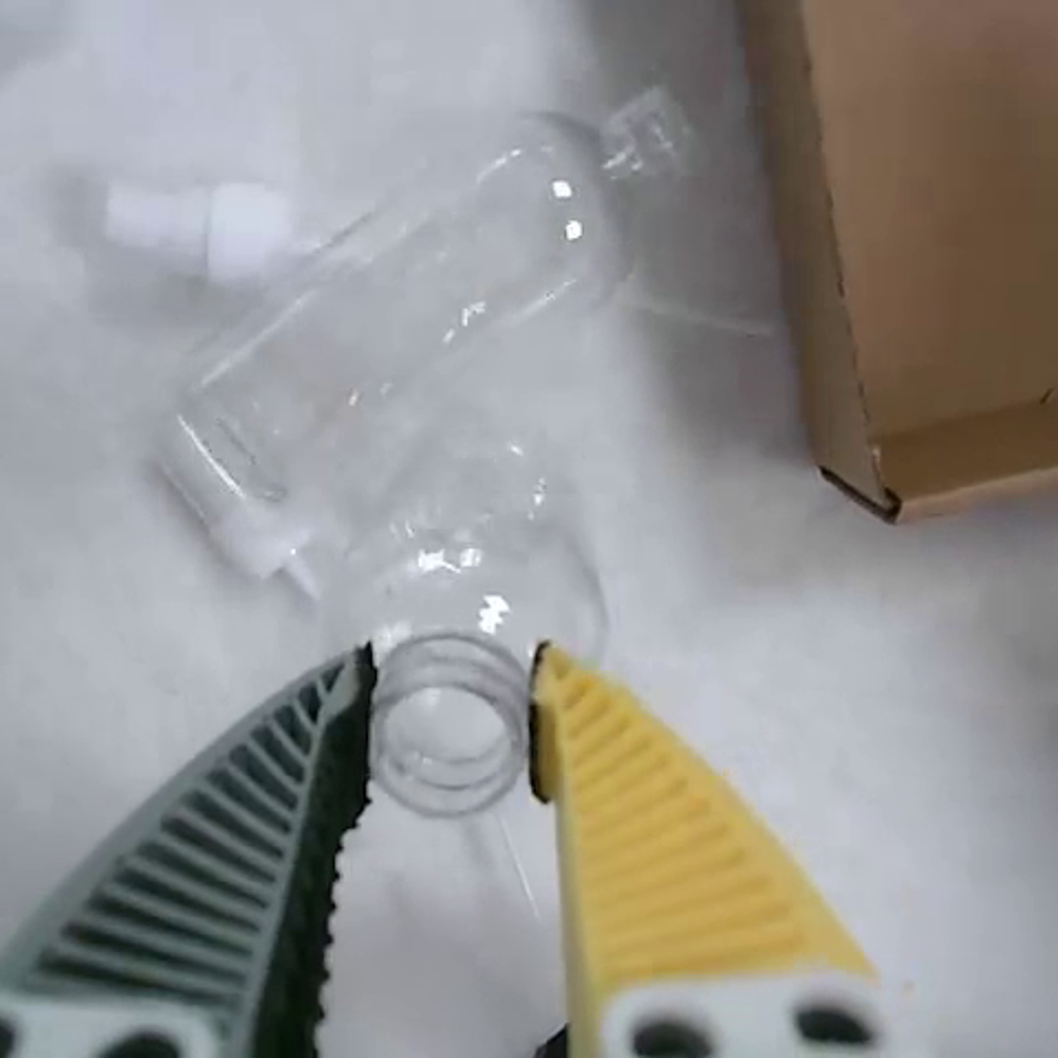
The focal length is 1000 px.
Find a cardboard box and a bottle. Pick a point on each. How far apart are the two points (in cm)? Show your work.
Cardboard box: pixel (973, 159), depth ≈ 20.3 cm
Bottle: pixel (508, 232), depth ≈ 21.2 cm
Gap across the image ≈ 9.4 cm
Depth gap = 21.2 − 20.3 = 0.9 cm
Total distance = √(gap across the image² + depth gap²) = √(9.4² + 0.9²) = 9.4 cm
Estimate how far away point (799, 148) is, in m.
0.185
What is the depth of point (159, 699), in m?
0.246
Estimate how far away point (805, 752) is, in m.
0.245
